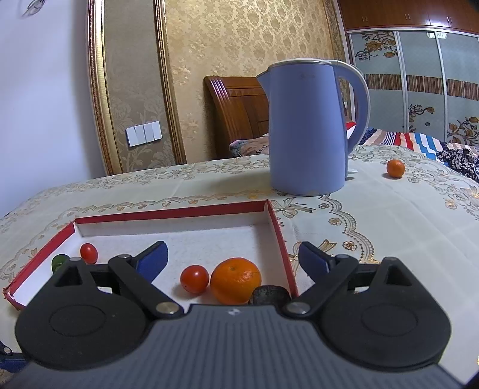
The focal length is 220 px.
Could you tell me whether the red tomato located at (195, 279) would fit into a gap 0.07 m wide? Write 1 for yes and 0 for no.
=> 1
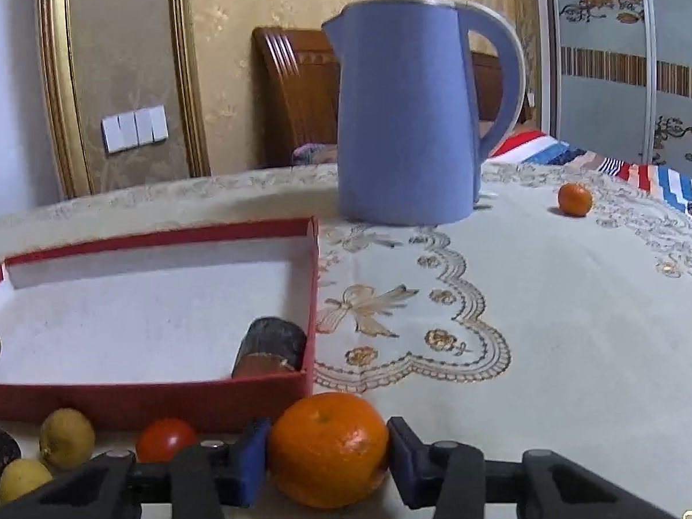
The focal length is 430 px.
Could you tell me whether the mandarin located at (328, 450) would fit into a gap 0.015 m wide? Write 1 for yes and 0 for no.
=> 0
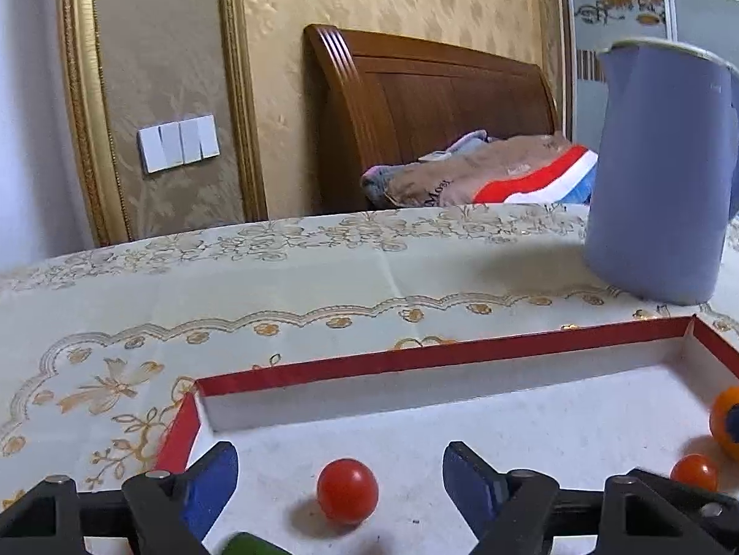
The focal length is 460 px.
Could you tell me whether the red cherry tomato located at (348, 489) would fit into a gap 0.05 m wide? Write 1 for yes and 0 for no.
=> 1
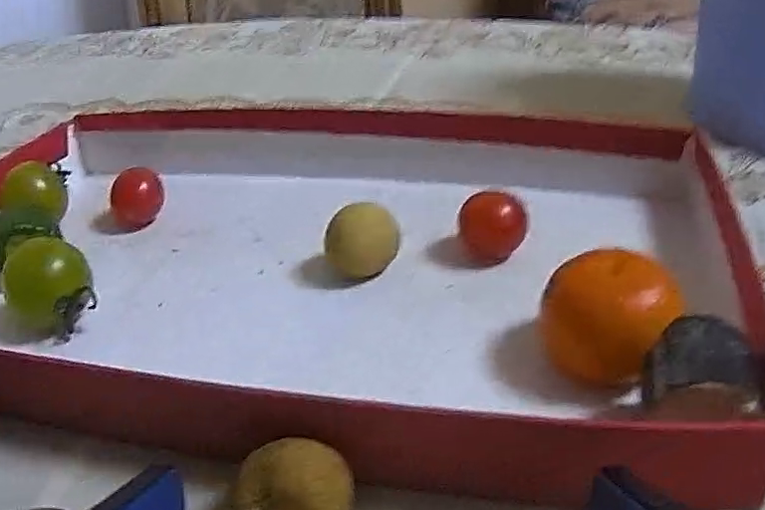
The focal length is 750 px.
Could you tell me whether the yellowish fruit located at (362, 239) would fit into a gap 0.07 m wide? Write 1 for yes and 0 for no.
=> 1
